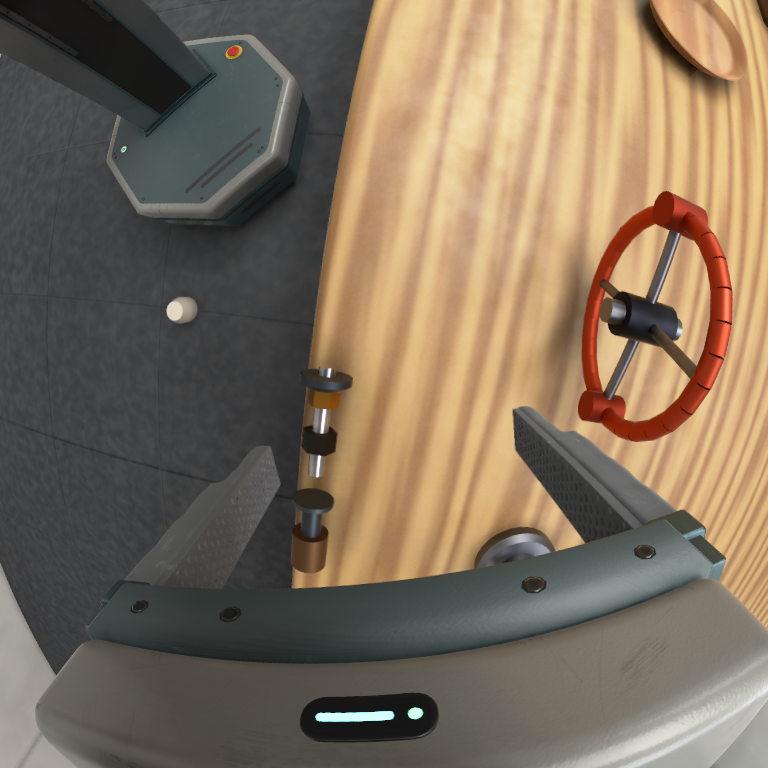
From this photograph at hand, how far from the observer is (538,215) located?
1.173ft

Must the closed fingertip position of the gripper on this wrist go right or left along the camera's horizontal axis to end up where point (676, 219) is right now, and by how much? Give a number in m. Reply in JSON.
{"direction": "right", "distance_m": 0.202}

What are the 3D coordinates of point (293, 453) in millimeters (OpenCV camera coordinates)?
(-299, 229, 1279)

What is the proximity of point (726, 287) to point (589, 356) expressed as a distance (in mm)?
178

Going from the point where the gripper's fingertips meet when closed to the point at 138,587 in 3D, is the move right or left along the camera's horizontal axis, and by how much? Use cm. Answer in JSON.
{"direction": "left", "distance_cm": 6.3}

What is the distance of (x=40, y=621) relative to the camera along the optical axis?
1631 millimetres

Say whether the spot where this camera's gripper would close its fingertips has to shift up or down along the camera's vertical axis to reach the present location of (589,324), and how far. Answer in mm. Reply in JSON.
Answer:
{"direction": "up", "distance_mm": 93}

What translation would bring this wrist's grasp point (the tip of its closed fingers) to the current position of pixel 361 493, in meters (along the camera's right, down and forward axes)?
(-0.030, 0.087, 0.223)

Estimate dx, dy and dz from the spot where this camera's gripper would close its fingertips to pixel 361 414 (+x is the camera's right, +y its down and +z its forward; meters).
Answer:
(-0.028, -0.003, 0.202)

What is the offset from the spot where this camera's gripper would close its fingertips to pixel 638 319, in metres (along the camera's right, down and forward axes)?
(0.186, -0.083, 0.049)

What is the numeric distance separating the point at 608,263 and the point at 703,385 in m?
0.18

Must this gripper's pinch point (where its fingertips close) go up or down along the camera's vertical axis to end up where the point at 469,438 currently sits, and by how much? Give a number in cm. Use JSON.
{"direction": "down", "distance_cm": 2.3}

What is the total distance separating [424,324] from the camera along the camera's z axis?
1.264 ft

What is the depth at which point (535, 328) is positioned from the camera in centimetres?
38.4

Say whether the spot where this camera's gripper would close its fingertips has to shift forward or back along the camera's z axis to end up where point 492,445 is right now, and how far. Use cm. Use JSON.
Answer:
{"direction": "forward", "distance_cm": 20.8}

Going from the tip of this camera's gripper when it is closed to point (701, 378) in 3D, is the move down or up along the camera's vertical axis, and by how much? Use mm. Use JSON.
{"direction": "up", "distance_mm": 38}

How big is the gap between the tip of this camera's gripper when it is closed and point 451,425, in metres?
0.21

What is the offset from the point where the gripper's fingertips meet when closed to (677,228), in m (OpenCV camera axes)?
(0.207, -0.147, 0.013)

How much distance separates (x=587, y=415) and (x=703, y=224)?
0.612 ft

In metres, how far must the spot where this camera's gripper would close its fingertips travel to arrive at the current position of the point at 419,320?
0.20
